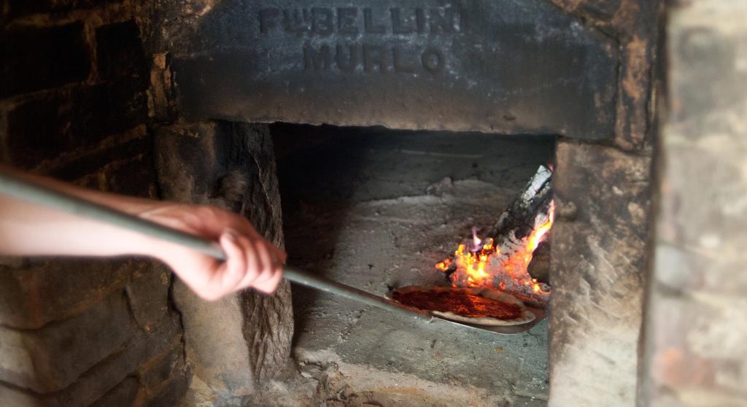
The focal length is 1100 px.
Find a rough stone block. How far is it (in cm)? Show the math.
Pixel: (244, 315)
Edges: (214, 122), (244, 394)
Size in pixels = √((244 − 214)² + (394 − 122)²) = 274 px
Actual size ≈ 40.1 cm
Depth = focal length × actual size / size in pixels = 1100 × 40.1 / 274 = 161.0 cm
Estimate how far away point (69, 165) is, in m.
1.398
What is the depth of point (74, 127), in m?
1.399
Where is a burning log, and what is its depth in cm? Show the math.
Pixel: (509, 246)
Edges: (481, 285), (551, 171)
Size in pixels = √((551 − 481)² + (285 − 171)²) = 134 px
Actual size ≈ 22.8 cm
Depth = focal length × actual size / size in pixels = 1100 × 22.8 / 134 = 187.2 cm
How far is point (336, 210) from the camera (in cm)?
221.6
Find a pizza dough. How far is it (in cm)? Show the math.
Pixel: (465, 306)
Edges: (389, 292), (534, 315)
Size in pixels = √((534 − 389)² + (315 − 292)²) = 147 px
Actual size ≈ 23.4 cm
Depth = focal length × actual size / size in pixels = 1100 × 23.4 / 147 = 175.1 cm
